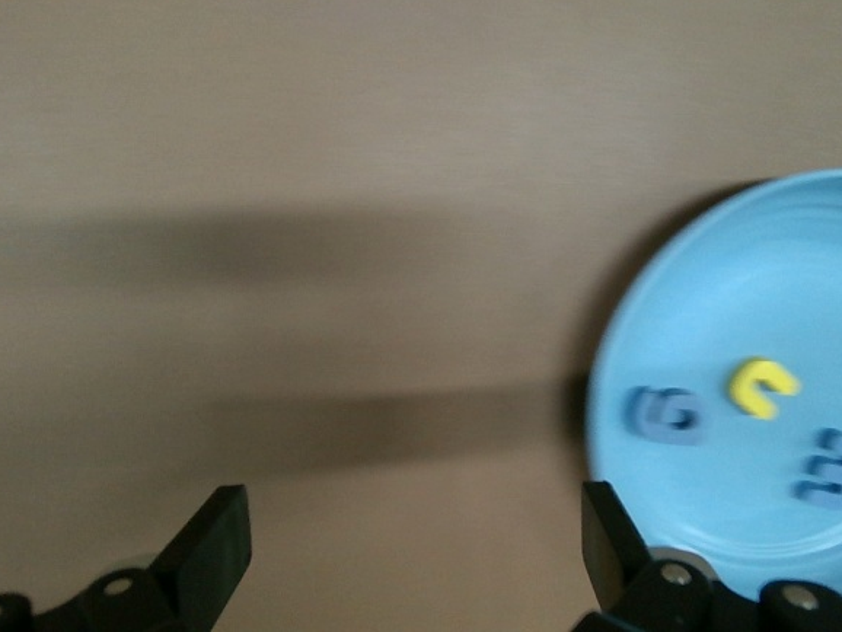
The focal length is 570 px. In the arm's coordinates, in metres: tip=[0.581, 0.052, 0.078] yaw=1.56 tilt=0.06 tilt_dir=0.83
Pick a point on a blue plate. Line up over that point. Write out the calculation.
Blue plate: pixel (794, 274)
Spot straight below the gripper: (417, 393)
Offset right in the image ≈ 0.163 m
Offset up in the image ≈ 0.050 m
Image right, in the arm's axes = (cos(yaw), sin(yaw)) = (cos(1.56), sin(1.56)) = (0.011, 1.000)
Image up, in the arm's axes = (-sin(yaw), cos(yaw)) = (-1.000, 0.011)
Move = offset right · image right + offset up · image up = 0.163 · (0.011, 1.000) + 0.050 · (-1.000, 0.011) = (-0.048, 0.164) m
Goal = tip + move = (0.581, 0.052) + (-0.048, 0.164) = (0.533, 0.216) m
Length of the move = √((-0.048)² + 0.164²) = 0.171 m
Lined up before the move (within 0.02 m)? 0.171 ≥ 0.02, so no
